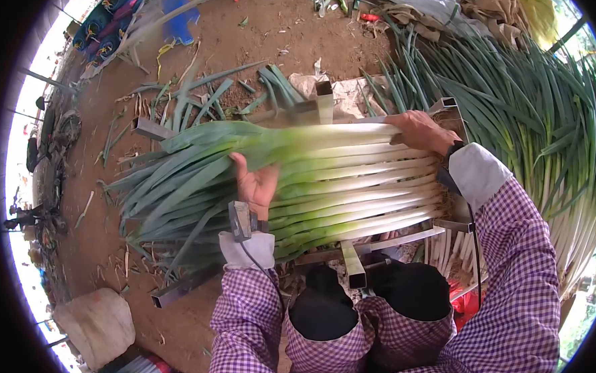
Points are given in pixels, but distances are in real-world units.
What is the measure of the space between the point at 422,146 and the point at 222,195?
45.5cm

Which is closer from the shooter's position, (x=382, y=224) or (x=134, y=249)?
(x=382, y=224)

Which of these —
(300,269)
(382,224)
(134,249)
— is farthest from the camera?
(134,249)

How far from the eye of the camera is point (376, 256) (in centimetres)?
61.2

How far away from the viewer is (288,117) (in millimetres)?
758

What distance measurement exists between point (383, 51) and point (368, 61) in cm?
11.6

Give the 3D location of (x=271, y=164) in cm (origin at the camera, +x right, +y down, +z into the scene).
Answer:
(-6.0, -4.8, 45.0)

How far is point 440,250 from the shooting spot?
60.2 centimetres

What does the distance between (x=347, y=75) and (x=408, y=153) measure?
45.6cm

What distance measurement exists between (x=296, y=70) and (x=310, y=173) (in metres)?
0.529

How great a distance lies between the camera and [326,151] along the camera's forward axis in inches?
18.27

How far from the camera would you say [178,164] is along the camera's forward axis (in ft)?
1.334

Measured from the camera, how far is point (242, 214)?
0.346 metres

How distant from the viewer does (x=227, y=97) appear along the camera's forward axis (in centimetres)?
78.9

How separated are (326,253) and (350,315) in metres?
0.263

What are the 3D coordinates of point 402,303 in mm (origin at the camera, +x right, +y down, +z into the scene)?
(157, 183, 249)

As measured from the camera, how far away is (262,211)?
40.0 centimetres

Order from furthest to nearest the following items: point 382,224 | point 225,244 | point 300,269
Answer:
point 300,269 > point 382,224 > point 225,244

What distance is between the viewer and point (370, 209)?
0.467 m

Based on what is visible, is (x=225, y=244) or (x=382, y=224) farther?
(x=382, y=224)

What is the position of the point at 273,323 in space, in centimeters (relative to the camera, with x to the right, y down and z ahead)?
(-4.9, 25.6, 32.1)

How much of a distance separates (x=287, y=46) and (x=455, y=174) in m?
0.862

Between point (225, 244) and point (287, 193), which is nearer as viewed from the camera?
point (225, 244)
